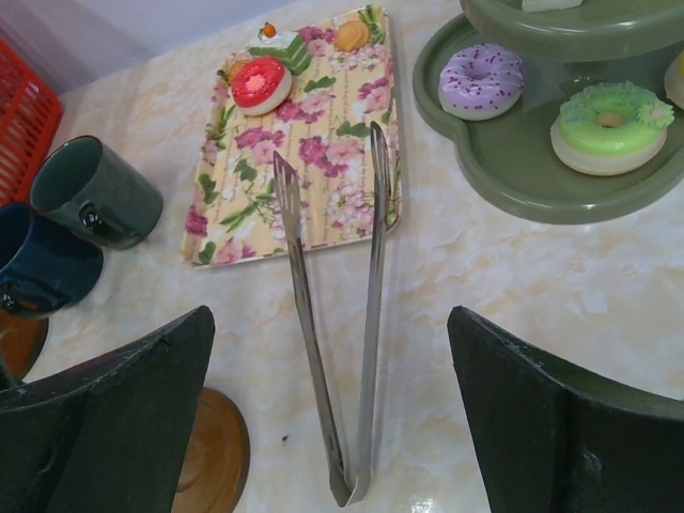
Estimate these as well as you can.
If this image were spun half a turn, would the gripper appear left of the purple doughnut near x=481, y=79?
no

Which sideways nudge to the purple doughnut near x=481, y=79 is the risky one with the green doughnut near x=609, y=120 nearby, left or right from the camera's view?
right

